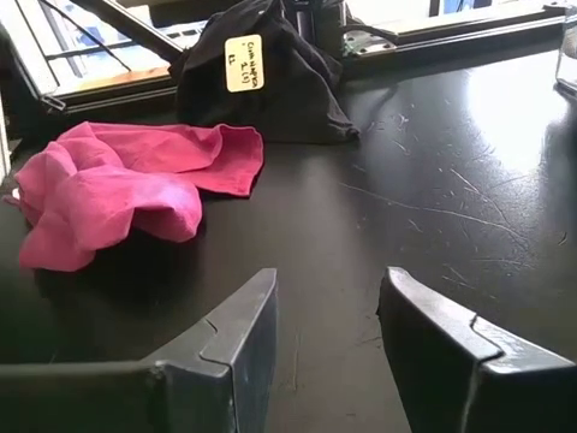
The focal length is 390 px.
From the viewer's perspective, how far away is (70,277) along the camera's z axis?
0.27m

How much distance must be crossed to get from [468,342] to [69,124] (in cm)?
51.1

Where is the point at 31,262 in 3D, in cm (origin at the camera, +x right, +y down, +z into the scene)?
(-17.0, 3.1, 25.9)

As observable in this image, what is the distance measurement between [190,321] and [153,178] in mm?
104

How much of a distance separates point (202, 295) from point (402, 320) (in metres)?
0.17

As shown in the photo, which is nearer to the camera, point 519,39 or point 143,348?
point 143,348

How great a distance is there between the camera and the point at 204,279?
25.1 cm

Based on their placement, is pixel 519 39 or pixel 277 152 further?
pixel 519 39

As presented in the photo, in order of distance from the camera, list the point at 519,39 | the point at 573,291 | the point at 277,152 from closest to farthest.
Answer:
the point at 573,291, the point at 277,152, the point at 519,39

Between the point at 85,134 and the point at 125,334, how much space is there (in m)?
0.21

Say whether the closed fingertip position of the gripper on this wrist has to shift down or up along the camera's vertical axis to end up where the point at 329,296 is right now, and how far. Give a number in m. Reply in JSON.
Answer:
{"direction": "down", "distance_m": 0.027}

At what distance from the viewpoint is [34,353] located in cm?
22.4

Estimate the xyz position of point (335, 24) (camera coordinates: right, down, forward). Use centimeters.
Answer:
(5.4, -21.8, 44.2)

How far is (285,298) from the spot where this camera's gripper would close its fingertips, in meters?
0.12

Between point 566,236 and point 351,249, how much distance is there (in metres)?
0.13

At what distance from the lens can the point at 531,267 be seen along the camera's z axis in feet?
0.73

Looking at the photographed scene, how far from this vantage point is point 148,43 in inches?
16.84

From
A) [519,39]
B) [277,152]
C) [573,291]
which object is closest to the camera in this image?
[573,291]

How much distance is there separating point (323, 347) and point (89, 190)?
0.17 metres

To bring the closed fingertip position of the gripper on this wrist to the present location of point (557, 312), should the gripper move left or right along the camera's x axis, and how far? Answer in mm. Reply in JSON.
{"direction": "right", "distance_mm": 127}

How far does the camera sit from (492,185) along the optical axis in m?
0.28

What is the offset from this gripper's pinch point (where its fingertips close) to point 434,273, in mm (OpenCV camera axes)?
(74, 15, 120)

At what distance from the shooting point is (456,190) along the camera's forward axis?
0.28 m

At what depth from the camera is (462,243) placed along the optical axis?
244 millimetres

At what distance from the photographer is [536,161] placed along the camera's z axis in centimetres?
29.9

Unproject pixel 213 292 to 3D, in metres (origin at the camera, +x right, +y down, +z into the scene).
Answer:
(-0.046, 0.047, 0.241)

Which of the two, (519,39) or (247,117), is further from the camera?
(519,39)
